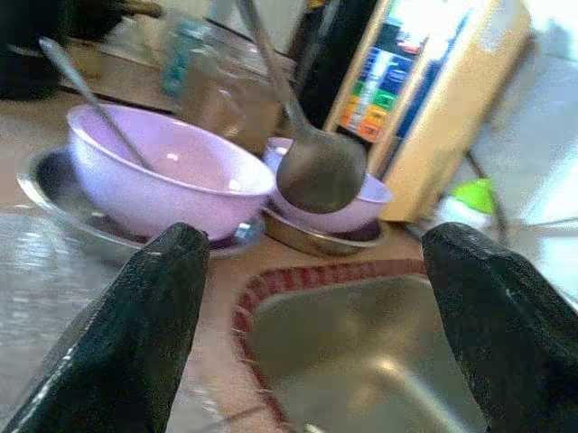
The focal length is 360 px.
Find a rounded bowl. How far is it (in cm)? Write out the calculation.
Location: (141, 196)
Endpoints: (70, 145), (255, 213)
Apparent span = √((255 - 70)² + (213 - 145)²) = 197 px
True span ≈ 12.3 cm
Depth = focal length · true span / apparent span = 360 · 12.3 / 197 = 22.5 cm
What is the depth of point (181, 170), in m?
0.31
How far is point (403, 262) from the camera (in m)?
0.42
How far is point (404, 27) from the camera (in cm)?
40.5
